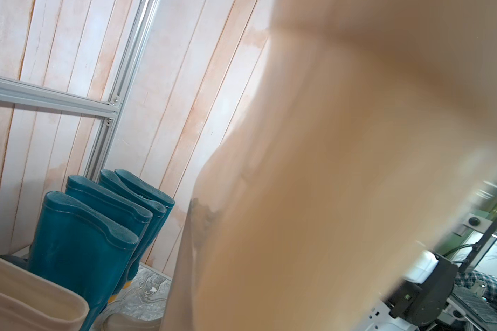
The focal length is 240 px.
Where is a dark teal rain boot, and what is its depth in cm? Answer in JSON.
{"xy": [83, 247], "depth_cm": 36.7}
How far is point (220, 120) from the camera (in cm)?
71.6
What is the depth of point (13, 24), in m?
0.382
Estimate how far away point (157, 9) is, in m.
0.652
